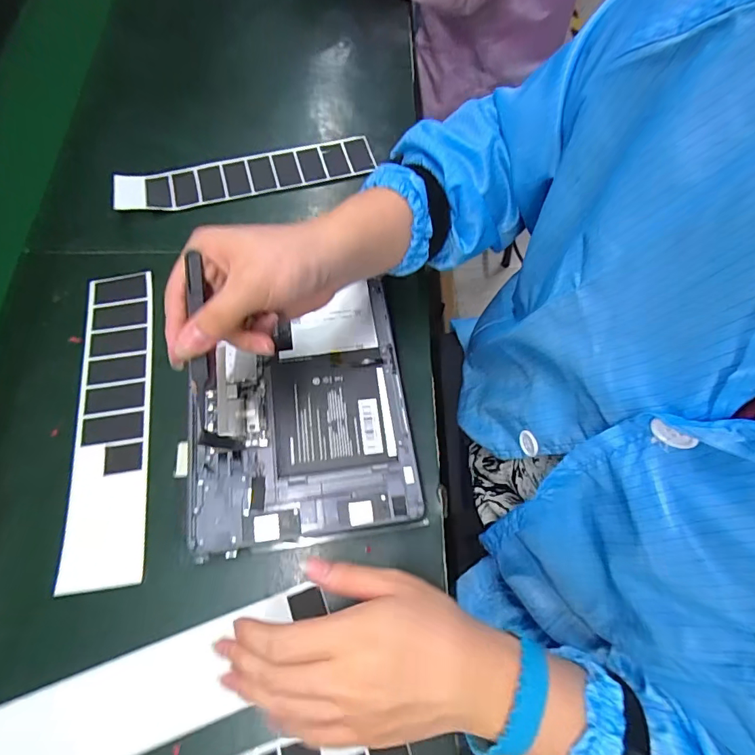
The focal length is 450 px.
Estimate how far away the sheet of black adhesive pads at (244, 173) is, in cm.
48.9
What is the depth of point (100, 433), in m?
0.375
